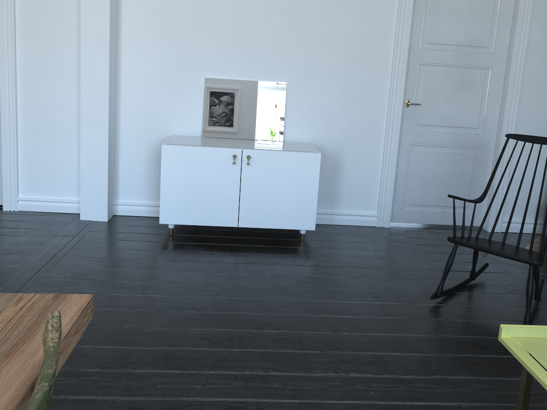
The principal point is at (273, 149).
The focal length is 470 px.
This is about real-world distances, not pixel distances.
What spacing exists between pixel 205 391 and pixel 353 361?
70 centimetres

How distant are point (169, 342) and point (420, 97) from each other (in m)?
2.99

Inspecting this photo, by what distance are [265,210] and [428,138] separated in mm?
1686

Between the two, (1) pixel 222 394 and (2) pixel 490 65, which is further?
(2) pixel 490 65

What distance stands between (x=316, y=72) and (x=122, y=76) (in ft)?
5.38

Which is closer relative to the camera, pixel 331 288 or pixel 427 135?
pixel 331 288

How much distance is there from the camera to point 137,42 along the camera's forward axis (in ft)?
12.8

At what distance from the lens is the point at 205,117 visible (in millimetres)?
4004

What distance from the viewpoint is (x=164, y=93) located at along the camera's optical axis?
3.99 m

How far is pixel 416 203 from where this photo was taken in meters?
4.33

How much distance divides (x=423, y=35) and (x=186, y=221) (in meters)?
2.56

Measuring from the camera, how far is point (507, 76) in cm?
415

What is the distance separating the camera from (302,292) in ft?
9.36

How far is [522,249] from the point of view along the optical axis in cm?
290

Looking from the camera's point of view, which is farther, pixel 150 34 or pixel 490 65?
pixel 490 65

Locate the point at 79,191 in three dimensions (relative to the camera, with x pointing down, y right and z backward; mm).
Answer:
(368, -1683, -4077)

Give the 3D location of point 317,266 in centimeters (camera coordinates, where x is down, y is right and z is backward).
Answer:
(82, 31, -328)

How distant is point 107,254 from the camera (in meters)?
3.24

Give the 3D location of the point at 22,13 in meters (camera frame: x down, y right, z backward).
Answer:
(-1.10, -2.04, -3.83)

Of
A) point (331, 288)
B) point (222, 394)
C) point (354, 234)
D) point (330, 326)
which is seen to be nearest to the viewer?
point (222, 394)

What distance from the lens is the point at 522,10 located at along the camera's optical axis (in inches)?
159

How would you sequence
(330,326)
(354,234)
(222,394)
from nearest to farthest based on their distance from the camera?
(222,394) → (330,326) → (354,234)

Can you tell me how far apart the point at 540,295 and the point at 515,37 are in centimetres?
226
